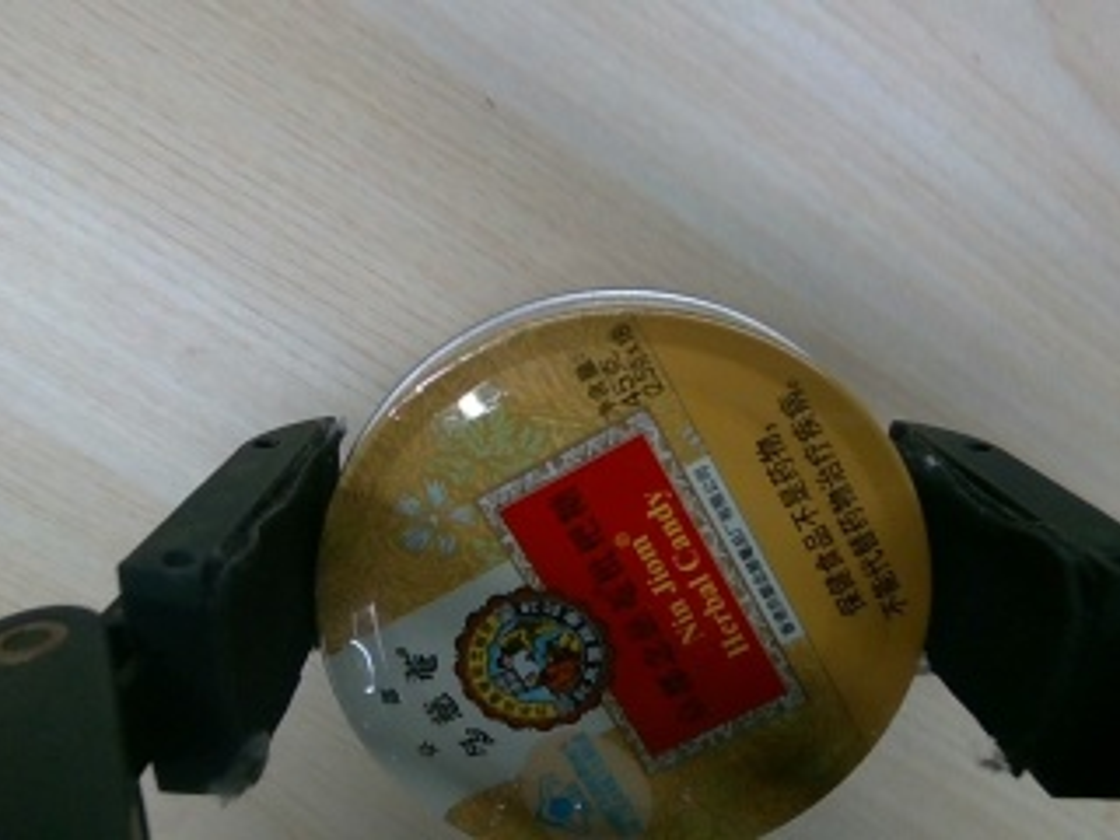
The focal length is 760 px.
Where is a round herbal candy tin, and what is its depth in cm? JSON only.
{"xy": [624, 551], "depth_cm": 7.4}
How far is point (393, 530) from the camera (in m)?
0.074
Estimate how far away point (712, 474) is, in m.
0.073
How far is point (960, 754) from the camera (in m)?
0.134
